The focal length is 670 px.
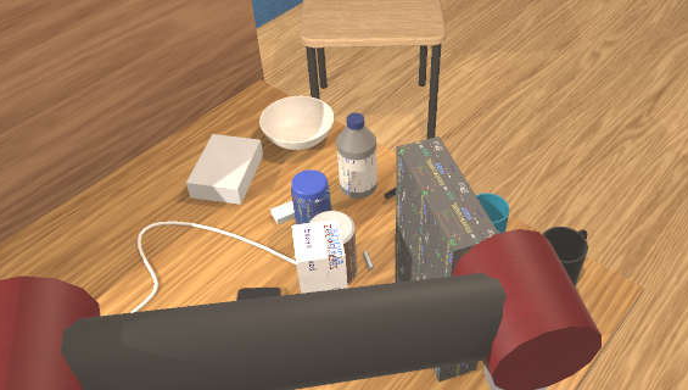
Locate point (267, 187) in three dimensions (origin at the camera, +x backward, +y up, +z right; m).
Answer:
(-1.249, 0.014, -0.141)

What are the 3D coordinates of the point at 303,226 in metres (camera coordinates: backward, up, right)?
(-0.914, -0.042, -0.054)

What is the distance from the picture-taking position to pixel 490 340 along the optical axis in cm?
51.9

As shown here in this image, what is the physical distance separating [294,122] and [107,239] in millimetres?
423

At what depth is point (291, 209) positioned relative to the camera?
1.19 metres

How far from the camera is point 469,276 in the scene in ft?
1.79

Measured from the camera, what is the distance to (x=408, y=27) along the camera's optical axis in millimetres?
2020

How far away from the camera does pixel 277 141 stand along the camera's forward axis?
1273 mm

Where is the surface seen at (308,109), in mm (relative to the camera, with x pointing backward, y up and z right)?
(-1365, 174, -71)

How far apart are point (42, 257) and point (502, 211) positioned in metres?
0.77

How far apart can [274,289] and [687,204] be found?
158.5cm

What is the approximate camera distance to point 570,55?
268.0 cm

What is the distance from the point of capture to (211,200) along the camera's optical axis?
1230mm

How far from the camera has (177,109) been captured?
1.34 meters

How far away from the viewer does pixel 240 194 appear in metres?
1.21
